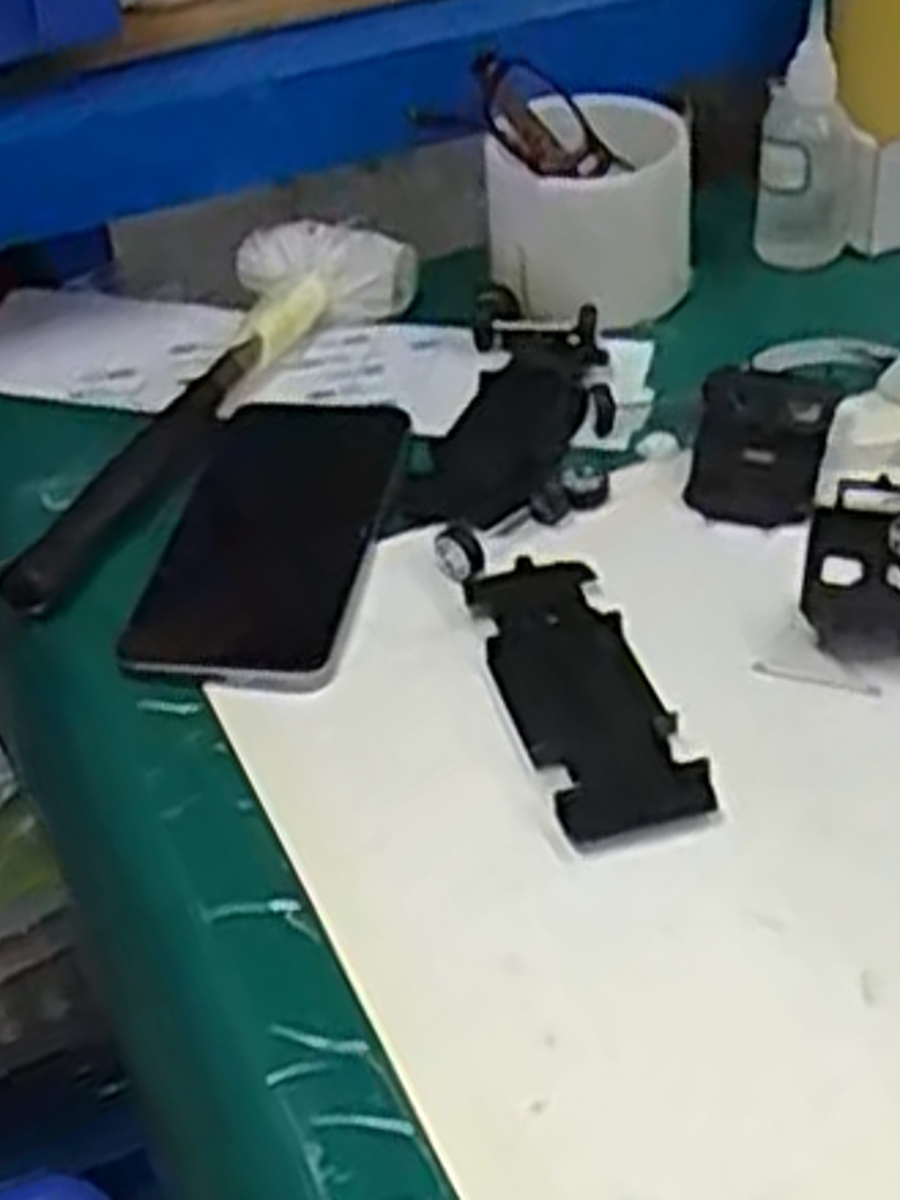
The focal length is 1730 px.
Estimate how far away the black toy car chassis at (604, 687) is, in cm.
55.7
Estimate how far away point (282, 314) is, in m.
0.687
